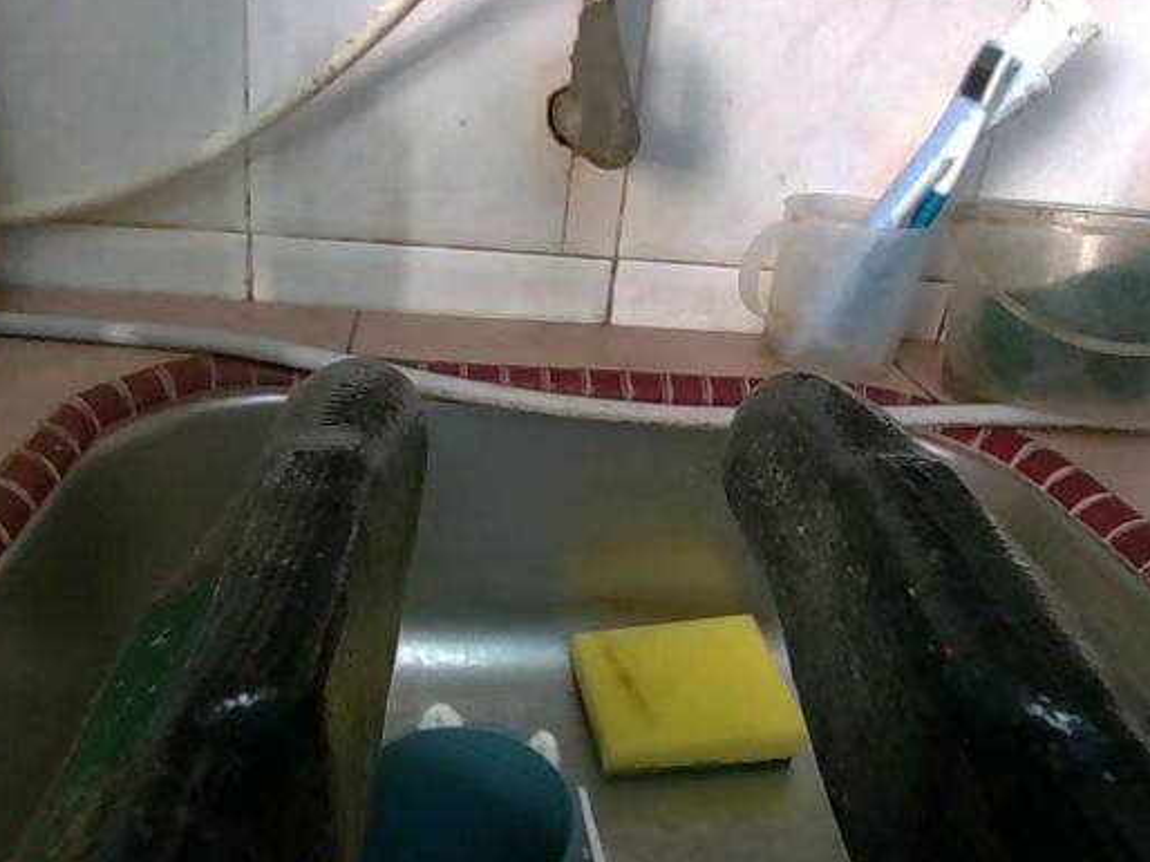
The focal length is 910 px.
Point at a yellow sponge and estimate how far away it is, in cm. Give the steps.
Position in the image: (685, 692)
Endpoints: (681, 624), (697, 764)
Apparent span = sqrt((697 - 681)^2 + (764 - 624)^2) = 141 px
Physical span: about 6.6 cm
Distance from the camera = focal length * physical span / apparent span = 910 * 6.6 / 141 = 42.6 cm
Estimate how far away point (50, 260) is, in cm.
45.4
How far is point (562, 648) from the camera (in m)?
0.456
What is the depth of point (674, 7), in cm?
43.6
